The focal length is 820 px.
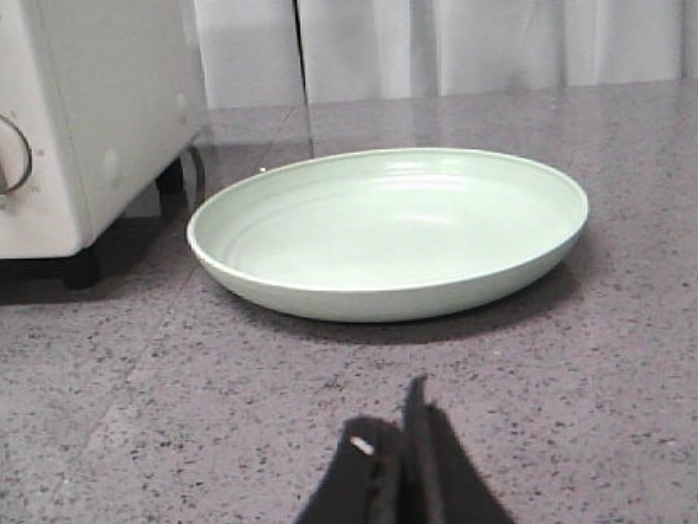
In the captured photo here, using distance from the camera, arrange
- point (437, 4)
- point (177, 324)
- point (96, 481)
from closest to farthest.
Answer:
point (96, 481) < point (177, 324) < point (437, 4)

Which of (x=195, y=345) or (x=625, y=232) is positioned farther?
(x=625, y=232)

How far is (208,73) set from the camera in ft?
2.46

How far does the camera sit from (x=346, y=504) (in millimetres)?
88

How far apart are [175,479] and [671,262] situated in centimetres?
24.7

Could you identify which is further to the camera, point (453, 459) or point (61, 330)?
point (61, 330)

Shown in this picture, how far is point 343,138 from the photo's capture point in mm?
642

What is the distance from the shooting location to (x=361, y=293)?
1.056 ft

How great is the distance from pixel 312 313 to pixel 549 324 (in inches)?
3.87

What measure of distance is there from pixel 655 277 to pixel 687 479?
0.14m

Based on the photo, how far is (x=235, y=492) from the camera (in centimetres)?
26.3

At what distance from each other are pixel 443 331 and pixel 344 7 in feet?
1.48

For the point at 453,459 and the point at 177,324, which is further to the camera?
the point at 177,324

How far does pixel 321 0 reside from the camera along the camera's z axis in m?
0.71

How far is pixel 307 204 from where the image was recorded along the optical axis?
479 mm

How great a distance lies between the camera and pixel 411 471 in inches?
3.75

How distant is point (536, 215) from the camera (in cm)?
42.5

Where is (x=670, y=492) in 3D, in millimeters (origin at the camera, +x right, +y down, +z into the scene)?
(95, 68, 242)

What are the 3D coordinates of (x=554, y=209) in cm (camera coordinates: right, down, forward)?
(10.5, -2.7, 41.7)

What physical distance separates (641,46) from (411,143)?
24.7 centimetres

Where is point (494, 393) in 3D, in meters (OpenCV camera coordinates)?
(0.053, 0.048, 0.298)

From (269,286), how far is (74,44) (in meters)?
0.15

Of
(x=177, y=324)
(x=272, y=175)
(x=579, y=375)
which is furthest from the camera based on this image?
(x=272, y=175)
